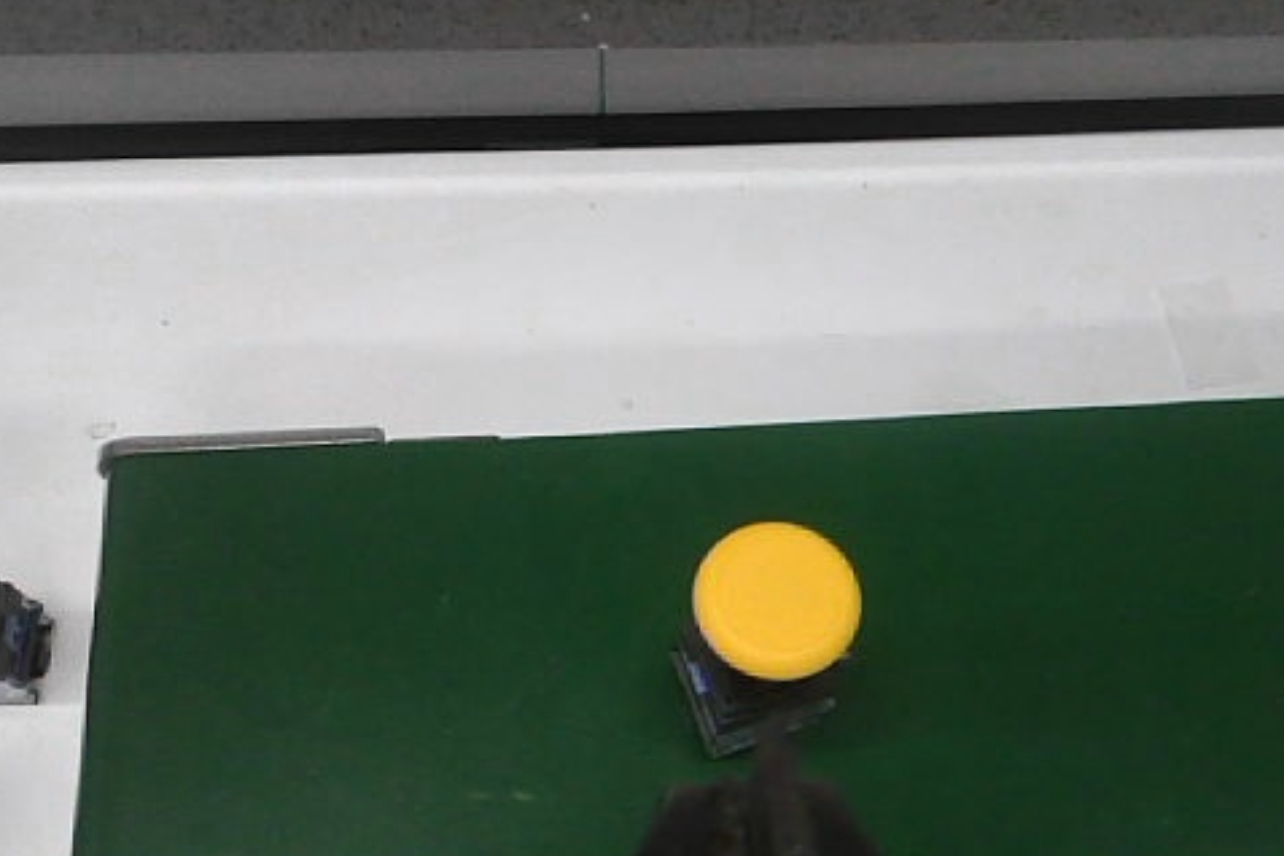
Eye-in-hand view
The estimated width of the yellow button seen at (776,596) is 0.040 m.
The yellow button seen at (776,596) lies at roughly 0.317 m from the camera.
